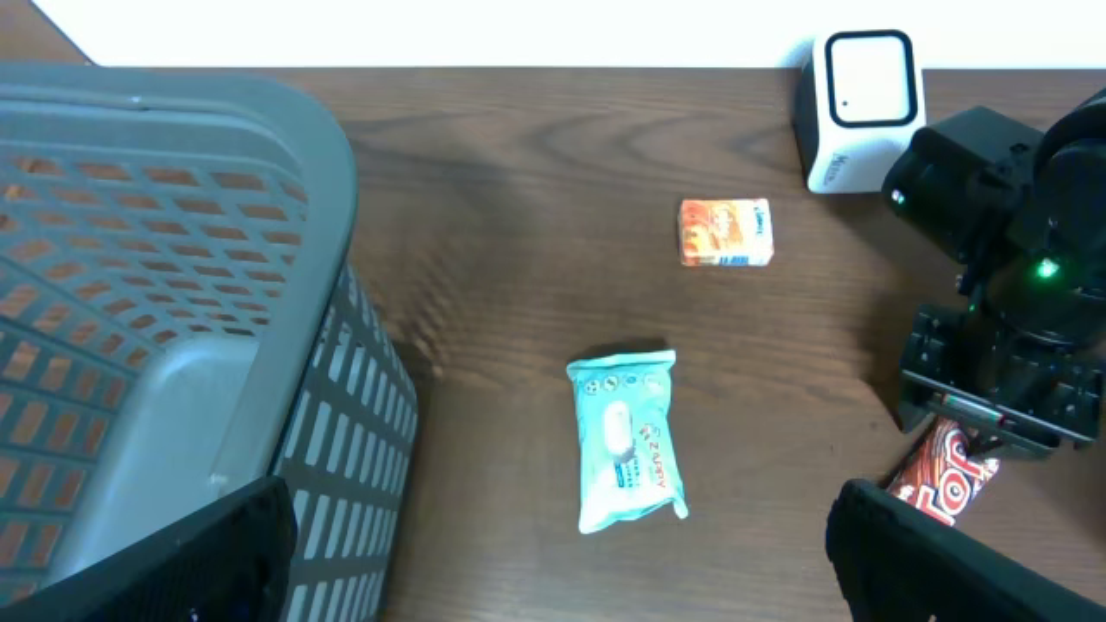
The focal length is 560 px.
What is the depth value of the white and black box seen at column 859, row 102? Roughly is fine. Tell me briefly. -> 47 cm, roughly.
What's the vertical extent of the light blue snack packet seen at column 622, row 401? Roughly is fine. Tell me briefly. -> It's 4 cm tall.
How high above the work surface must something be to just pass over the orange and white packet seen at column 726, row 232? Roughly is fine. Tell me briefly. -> It reaches 3 cm.
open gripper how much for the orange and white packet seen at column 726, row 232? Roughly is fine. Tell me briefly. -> Looks like 8 cm.
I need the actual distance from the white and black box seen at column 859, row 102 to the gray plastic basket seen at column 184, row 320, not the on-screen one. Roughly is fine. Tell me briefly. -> My estimate is 57 cm.
